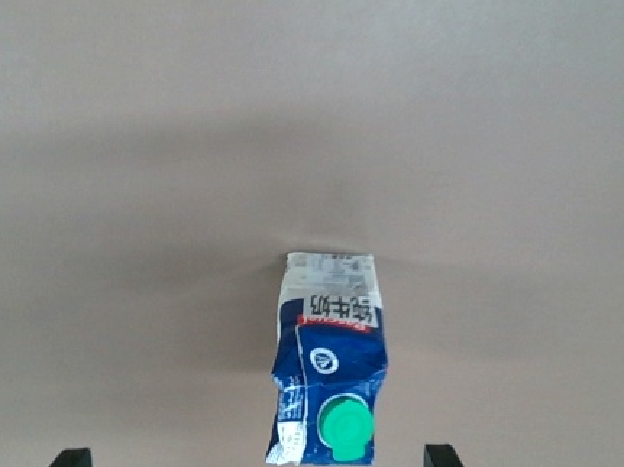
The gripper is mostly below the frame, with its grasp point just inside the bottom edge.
With 0.3 m more along my pointing direction, would I still be short of the green cap near (x=345, y=418)?
[1] Yes [2] No
-> 2
How far should you strafe to line up with the green cap near (x=345, y=418)?
[1] left: 0.04 m [2] right: 0.04 m
-> 2
